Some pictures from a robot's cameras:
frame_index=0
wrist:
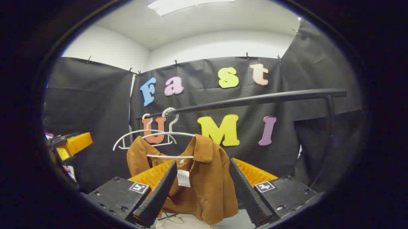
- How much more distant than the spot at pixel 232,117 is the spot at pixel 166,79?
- Close to 5.8 inches.
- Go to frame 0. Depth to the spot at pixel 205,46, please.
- It's about 55.1 inches away.
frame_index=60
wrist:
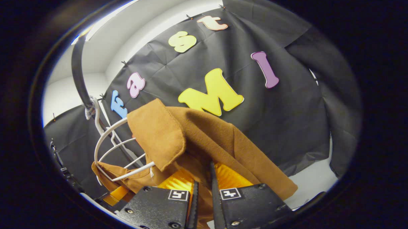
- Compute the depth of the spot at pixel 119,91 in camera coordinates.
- About 29.2 inches from the camera.
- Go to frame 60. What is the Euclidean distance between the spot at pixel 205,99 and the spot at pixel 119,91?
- Roughly 31.5 inches.
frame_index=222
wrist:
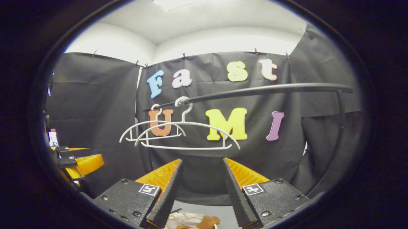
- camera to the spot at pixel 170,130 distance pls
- Roughly 32.5 inches.
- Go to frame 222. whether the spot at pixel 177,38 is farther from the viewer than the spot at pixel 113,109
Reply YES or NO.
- YES
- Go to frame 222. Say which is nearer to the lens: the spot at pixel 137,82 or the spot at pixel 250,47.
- The spot at pixel 137,82 sits closer.
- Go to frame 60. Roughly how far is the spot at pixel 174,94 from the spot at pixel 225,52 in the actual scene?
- approx 18.9 inches
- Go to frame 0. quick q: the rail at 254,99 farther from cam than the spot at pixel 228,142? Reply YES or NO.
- NO
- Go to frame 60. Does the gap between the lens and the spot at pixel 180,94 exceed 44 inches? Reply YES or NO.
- NO
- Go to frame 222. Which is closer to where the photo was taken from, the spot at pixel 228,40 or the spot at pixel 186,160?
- Closer: the spot at pixel 186,160
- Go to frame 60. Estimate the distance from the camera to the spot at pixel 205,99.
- Looks like 25.4 inches.
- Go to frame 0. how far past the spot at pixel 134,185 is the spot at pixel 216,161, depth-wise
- I'd say 9.4 inches.
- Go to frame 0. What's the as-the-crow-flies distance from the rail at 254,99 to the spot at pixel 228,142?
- About 28.9 inches.
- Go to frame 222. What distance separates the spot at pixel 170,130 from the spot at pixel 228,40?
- My estimate is 67.6 inches.
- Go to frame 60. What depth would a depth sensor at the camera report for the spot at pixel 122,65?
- Looks like 30.3 inches.
